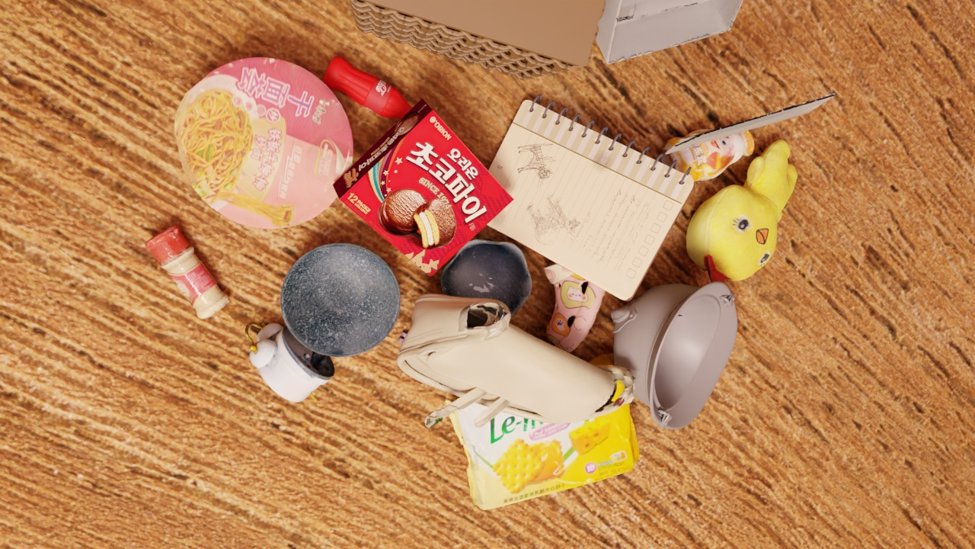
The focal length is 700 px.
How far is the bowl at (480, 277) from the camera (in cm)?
85.8
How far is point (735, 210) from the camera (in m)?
0.836
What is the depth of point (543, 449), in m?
0.881
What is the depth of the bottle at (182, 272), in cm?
80.3
